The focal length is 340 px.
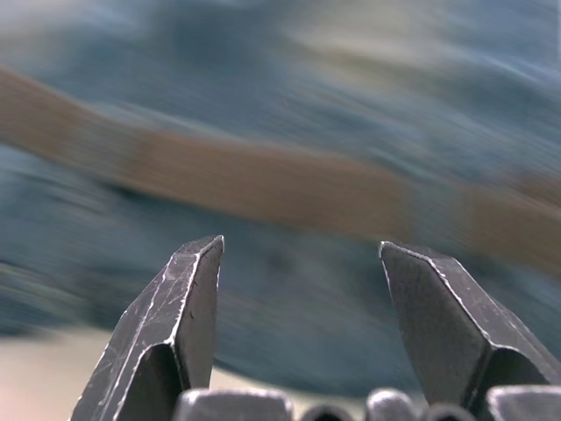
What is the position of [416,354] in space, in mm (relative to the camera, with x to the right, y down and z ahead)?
(32, 33, 79)

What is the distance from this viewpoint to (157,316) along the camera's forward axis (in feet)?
0.208

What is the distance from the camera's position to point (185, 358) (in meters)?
0.063

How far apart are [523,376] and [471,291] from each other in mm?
16

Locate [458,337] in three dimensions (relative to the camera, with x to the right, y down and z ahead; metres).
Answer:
(0.035, 0.025, 0.066)

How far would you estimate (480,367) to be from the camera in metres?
0.061

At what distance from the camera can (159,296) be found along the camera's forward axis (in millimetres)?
67

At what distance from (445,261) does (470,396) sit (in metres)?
0.027

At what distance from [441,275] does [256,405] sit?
0.046 metres

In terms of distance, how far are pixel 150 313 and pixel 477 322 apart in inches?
2.38

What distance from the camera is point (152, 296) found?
0.221 feet

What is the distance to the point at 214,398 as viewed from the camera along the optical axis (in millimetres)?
52

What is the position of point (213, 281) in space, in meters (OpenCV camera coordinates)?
(-0.016, 0.017, 0.083)

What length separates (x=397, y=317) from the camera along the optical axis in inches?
3.61

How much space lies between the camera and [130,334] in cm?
6.1

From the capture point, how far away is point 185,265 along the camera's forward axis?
0.076 m

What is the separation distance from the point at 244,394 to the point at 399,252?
5.5 centimetres
